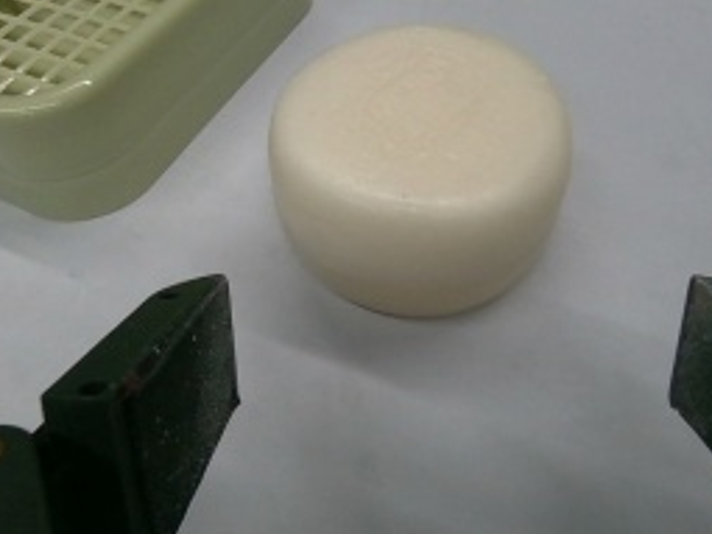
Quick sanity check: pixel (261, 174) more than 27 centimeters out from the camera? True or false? false
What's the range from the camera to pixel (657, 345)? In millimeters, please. 134 millimeters
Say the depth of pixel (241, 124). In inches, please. 7 inches
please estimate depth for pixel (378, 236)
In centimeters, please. 12 centimeters
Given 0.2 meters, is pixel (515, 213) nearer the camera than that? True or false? true
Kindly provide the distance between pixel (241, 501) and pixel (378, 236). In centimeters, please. 6 centimeters
